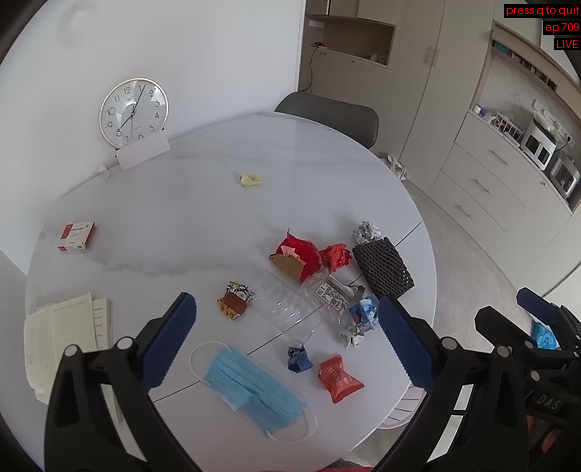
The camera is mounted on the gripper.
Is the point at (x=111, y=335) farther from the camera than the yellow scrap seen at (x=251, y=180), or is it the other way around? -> yellow scrap seen at (x=251, y=180)
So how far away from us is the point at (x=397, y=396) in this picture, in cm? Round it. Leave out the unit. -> 28
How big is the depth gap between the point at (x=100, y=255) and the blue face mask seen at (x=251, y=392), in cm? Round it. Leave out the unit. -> 14
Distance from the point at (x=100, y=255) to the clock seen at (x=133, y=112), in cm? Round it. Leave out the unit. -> 48
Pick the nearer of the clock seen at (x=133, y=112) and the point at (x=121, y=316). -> point at (x=121, y=316)
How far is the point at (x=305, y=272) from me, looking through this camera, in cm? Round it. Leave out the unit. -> 39
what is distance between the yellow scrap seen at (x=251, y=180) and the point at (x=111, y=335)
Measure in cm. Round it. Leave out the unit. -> 49
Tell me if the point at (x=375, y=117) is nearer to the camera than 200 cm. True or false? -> True
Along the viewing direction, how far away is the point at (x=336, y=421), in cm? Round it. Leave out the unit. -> 26
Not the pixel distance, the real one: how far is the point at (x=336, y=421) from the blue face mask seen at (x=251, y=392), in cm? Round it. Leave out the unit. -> 15
